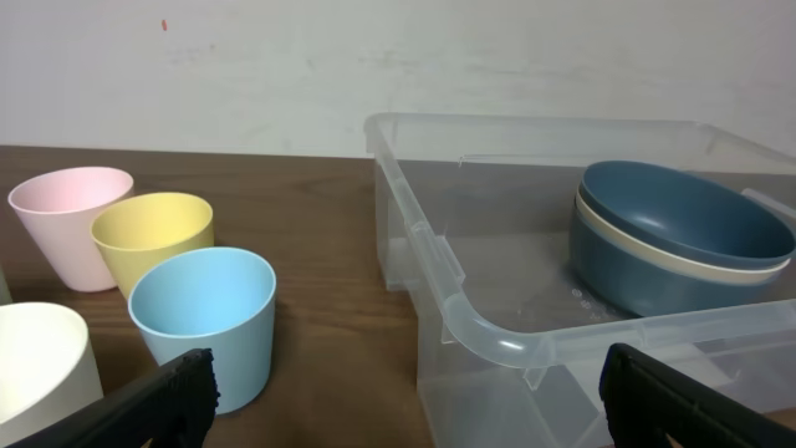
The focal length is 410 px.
**Question:** Tell me which way, left or right, the TCP should go for the small yellow cup. Tell me briefly.
**Answer:** left

**Question:** How far apart are the fingertips and the container at pixel <479, 174>? Tell me briefly.
**Answer:** About 341 millimetres from the container at pixel <479, 174>.

**Question:** Find: distance between gripper tips and the dark blue bowl at pixel <673, 209>. Tell me briefly.
**Answer:** About 435 millimetres.

**Question:** Work out how far the gripper fingertips are from the white bowl at pixel <703, 271>. Tell me briefly.
**Answer:** Close to 313 millimetres.

**Question:** How much reach is still needed along the approach axis to get level with the small yellow cup? Tell me briefly.
**Answer:** About 210 millimetres along the axis.

